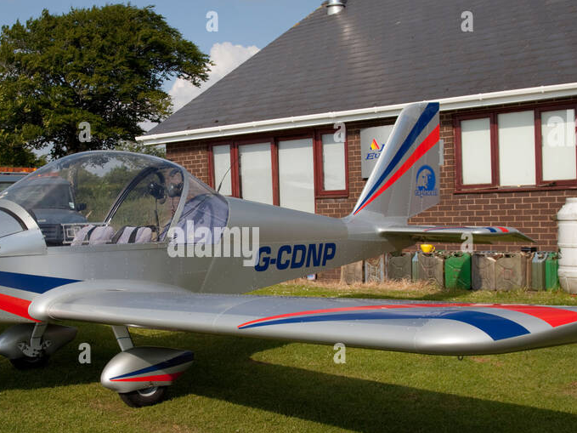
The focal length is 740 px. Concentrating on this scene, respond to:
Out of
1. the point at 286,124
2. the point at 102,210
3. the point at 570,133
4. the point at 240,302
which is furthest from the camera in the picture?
the point at 286,124

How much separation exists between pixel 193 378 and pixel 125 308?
1819 mm

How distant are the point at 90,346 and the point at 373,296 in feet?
16.6

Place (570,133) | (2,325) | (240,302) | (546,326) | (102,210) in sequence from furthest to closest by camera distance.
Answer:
(570,133) → (2,325) → (102,210) → (240,302) → (546,326)

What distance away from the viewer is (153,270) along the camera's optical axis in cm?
686

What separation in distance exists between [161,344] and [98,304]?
273 centimetres

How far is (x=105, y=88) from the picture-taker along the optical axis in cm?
4792

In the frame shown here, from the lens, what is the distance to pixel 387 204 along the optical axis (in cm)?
976

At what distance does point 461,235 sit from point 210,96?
979 centimetres

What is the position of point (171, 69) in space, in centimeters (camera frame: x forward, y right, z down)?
(5210, -827, -1025)

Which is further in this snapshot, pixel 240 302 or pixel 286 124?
pixel 286 124

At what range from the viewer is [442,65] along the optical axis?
1440cm

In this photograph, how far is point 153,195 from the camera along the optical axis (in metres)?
6.92

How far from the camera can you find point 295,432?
17.8 feet

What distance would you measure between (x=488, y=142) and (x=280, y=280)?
21.1 ft

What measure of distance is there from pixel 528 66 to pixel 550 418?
8.68 meters

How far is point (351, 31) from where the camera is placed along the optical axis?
17577 millimetres

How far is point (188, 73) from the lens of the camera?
52.8 m

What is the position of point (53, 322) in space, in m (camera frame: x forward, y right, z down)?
(6.58, -2.17, 0.98)

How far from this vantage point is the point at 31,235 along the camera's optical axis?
19.9 ft

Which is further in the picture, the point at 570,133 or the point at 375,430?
the point at 570,133

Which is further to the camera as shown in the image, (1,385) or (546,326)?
(1,385)

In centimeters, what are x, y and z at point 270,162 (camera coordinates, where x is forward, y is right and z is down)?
(1567, -40, -113)
